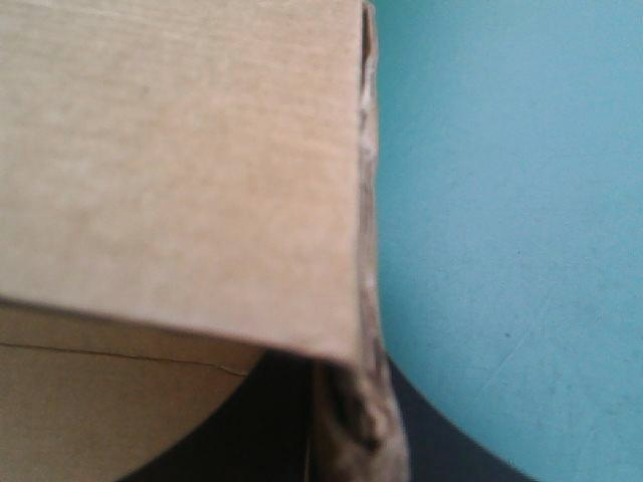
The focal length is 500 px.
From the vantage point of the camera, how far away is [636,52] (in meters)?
0.230

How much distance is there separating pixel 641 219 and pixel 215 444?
0.659ft

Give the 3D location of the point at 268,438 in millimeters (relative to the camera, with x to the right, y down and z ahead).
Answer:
(-7, 31, 69)

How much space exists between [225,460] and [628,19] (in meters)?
0.262

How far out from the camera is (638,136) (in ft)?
0.708

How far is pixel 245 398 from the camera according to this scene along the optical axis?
8.1cm

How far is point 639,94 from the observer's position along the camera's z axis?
0.221 m

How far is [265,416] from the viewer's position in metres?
0.075

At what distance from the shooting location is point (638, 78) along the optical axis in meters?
0.224

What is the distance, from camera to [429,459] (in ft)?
0.211

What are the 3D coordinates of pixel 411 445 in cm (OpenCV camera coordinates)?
(1.2, 3.1, 6.8)

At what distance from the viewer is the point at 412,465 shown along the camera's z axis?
0.063 meters

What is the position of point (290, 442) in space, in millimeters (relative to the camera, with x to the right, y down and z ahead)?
(-4, 31, 69)

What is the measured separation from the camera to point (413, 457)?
6.5cm
